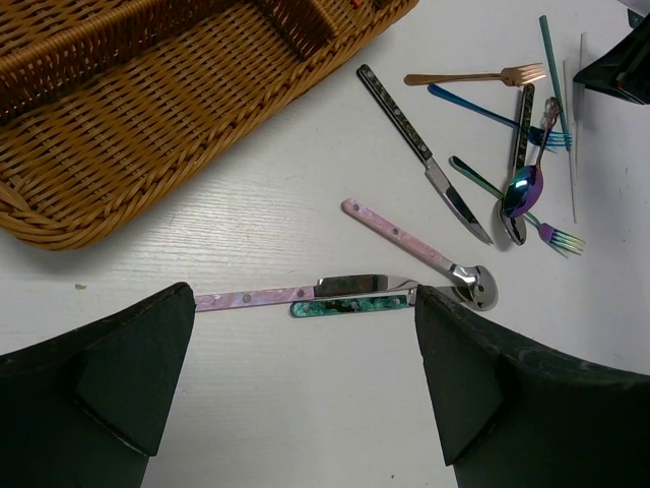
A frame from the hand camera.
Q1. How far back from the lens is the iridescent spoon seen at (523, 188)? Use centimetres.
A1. 44.7cm.

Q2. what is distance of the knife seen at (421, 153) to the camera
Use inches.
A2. 16.1in.

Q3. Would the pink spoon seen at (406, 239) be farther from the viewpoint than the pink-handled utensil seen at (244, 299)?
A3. Yes.

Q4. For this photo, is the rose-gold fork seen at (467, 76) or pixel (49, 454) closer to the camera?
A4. Pixel (49, 454).

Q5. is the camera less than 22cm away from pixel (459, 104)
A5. No.

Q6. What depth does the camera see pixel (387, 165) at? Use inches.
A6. 15.6in.

